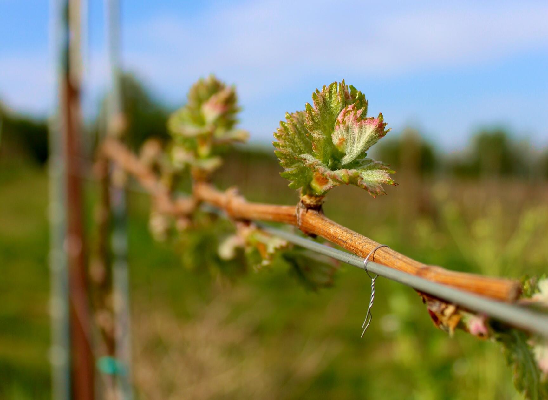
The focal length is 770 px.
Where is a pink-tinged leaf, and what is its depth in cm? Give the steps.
Location: (353, 176)
Edges: (305, 165), (396, 184)
Apparent size = √((396 − 305)² + (184 − 165)²) = 93 px
True size ≈ 3.2 cm
Distance = focal length × true size / apparent size = 770 × 3.2 / 93 = 26.5 cm
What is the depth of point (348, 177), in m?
0.26
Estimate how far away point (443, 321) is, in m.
0.24
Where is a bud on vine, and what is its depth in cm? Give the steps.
Location: (332, 144)
Edges: (300, 193), (364, 96)
Apparent size = √((364 − 300)² + (193 − 96)²) = 116 px
True size ≈ 4.1 cm
Distance = focal length × true size / apparent size = 770 × 4.1 / 116 = 27.2 cm
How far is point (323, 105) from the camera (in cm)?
27.0
